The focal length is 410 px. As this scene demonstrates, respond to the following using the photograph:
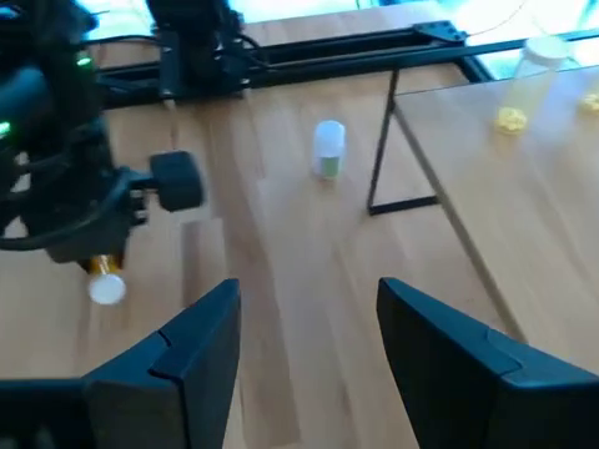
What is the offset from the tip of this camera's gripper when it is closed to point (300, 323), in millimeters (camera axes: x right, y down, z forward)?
(-4, 71, 256)

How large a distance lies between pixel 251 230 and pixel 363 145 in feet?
0.59

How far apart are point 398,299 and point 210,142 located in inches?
17.70

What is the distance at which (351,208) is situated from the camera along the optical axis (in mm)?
443

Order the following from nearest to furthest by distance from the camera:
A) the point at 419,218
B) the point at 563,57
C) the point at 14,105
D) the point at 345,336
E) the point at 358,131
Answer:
the point at 14,105 → the point at 563,57 → the point at 345,336 → the point at 419,218 → the point at 358,131

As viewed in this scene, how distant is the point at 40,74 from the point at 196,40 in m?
0.34

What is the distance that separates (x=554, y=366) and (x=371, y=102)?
0.52 m

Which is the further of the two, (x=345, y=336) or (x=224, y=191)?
(x=224, y=191)

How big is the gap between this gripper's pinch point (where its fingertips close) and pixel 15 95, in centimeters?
18.4

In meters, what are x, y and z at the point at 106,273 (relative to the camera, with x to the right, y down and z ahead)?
(-0.177, 0.045, 0.360)

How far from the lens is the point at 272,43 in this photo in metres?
0.63

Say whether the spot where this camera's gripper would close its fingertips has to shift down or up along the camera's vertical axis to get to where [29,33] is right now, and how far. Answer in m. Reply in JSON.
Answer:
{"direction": "up", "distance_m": 0.116}

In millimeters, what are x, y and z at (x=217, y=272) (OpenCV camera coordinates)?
(-81, 47, 396)

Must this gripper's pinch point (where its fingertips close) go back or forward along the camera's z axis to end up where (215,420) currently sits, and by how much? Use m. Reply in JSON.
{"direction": "back", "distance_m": 0.033}

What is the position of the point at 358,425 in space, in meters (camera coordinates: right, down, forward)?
(0.046, 0.158, 0.318)

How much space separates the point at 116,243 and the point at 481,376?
0.27 metres

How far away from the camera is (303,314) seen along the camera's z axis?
371 millimetres

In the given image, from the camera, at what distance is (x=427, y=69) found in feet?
1.95

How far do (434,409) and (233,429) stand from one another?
0.28 metres

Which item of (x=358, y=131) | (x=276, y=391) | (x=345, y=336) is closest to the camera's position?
(x=276, y=391)

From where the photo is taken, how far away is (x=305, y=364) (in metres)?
0.34

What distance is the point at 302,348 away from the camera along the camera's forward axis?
1.157 ft

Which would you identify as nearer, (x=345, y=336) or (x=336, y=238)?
(x=345, y=336)

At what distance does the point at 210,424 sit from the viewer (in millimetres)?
73

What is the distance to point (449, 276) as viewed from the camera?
1.299 feet

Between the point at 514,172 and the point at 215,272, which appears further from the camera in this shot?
the point at 215,272

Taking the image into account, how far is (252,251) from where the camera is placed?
0.41 metres
